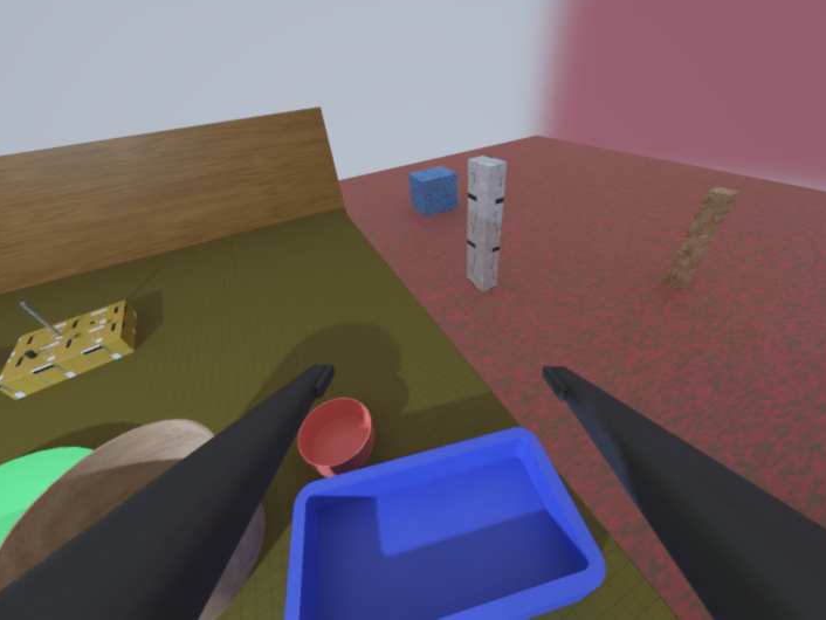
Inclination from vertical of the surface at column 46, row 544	4°
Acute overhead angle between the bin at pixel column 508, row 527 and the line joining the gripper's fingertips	14°
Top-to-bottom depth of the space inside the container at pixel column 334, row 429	3 cm
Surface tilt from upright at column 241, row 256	90°
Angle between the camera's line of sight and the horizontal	40°
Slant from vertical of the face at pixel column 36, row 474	66°
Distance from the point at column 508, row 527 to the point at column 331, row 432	19 cm
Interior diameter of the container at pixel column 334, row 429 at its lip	7 cm
